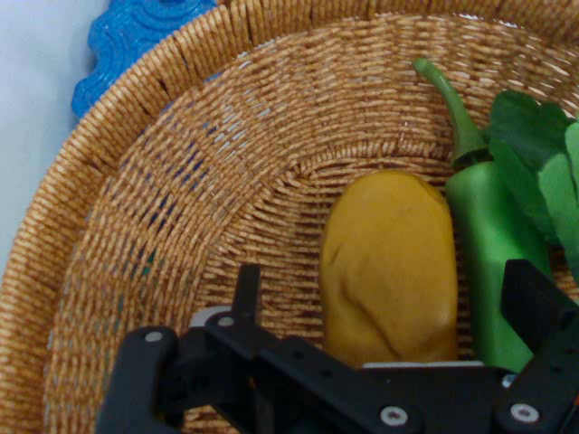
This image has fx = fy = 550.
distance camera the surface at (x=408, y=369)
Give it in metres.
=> about 0.117 metres
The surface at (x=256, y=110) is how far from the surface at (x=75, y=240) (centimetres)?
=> about 9.2 centimetres
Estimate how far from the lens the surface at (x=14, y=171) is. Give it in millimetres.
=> about 343 millimetres
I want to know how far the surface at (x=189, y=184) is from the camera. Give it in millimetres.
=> about 239 millimetres
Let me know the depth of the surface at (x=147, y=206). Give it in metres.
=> about 0.230 metres
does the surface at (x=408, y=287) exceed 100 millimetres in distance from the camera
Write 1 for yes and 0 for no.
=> 1
